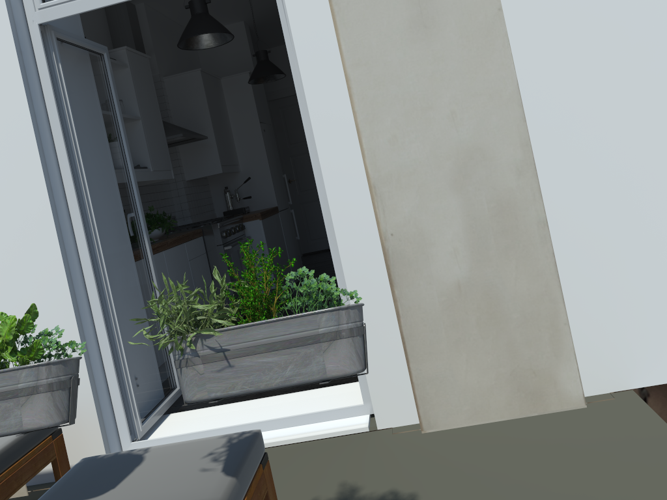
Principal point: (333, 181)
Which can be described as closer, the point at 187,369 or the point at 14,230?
the point at 187,369

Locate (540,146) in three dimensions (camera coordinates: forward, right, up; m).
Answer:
(2.28, 0.82, 0.14)

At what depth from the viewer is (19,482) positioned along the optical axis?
6.86 feet

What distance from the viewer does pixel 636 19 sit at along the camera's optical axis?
2219mm

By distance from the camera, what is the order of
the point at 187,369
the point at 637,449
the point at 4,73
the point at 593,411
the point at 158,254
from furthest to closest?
the point at 158,254, the point at 4,73, the point at 593,411, the point at 637,449, the point at 187,369

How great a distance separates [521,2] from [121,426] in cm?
255

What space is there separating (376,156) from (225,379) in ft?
3.82

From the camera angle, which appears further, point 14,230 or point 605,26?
point 14,230

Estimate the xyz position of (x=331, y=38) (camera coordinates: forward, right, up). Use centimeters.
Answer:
(236, -1, 59)

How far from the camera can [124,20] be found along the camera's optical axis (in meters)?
5.01

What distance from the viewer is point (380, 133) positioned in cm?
226

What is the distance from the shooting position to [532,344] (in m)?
2.22

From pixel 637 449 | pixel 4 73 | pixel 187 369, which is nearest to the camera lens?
pixel 187 369

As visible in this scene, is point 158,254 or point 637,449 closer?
point 637,449

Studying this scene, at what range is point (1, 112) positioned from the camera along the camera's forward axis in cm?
253

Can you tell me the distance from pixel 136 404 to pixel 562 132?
2.29 metres

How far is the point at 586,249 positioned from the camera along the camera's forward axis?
2.27m

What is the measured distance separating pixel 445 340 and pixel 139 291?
712cm

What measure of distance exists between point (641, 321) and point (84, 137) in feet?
33.0

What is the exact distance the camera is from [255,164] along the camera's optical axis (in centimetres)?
623

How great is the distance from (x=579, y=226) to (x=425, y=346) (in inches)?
30.4

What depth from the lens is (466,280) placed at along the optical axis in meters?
2.24

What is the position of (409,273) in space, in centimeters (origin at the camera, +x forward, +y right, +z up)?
(226, 30, -36)
